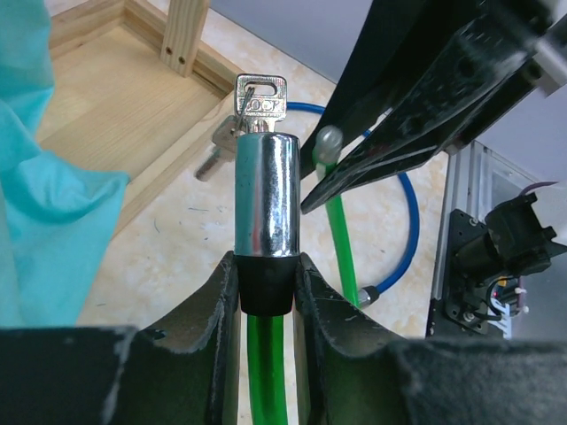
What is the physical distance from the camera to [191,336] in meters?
0.072

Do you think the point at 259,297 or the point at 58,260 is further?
the point at 58,260

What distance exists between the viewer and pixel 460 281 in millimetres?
554

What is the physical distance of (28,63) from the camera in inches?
14.79

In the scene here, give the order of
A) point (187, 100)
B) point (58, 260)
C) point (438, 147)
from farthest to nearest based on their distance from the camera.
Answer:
point (187, 100)
point (58, 260)
point (438, 147)

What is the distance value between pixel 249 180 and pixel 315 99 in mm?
563

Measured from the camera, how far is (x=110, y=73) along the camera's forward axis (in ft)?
1.642

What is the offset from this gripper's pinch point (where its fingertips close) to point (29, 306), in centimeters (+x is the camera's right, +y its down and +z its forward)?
(-19.3, 5.5, 14.1)

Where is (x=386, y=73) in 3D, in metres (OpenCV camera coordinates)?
(0.045, -0.060, 0.168)

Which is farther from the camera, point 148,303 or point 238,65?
point 238,65

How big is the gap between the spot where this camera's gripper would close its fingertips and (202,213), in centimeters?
32.4

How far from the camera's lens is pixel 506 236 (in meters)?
0.483

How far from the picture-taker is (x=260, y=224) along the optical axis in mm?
120

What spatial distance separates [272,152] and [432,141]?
10.8 cm

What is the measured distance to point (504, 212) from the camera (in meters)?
0.490

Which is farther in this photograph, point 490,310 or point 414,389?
point 490,310

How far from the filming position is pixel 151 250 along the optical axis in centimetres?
41.2

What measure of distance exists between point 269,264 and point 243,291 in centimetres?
1.3

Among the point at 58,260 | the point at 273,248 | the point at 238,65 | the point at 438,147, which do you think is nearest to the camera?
the point at 273,248

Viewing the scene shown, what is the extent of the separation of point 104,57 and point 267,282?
0.514 meters

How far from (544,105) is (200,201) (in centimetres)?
62.4

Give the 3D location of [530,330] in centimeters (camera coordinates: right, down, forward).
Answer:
(36.4, 17.5, 57.6)

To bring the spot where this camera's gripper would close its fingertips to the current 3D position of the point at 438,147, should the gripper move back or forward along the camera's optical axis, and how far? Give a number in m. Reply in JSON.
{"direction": "forward", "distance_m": 0.048}

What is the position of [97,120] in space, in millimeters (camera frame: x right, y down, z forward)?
(-228, -112, 457)

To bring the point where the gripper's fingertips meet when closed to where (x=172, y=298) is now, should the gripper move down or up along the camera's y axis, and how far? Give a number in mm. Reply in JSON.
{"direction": "down", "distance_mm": 71}

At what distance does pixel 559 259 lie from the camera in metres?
0.690

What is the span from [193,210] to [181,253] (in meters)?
0.059
